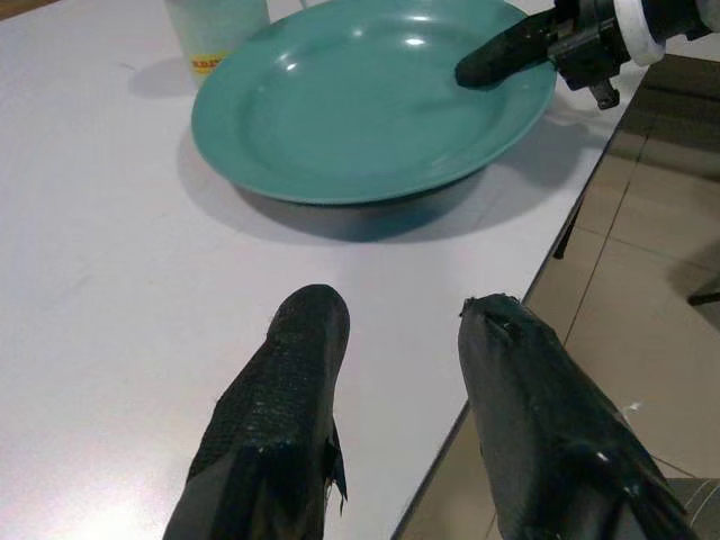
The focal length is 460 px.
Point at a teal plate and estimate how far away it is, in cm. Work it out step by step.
Location: (341, 107)
Endpoints: (196, 102), (548, 102)
Size in the image = 548 - 196 = 352 px
Real size ≈ 22.2 cm
Distance = focal length · real size / size in the image = 460 · 22.2 / 352 = 29.0 cm
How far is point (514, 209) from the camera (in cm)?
25.3
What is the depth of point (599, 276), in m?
1.030
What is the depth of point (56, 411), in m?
0.196
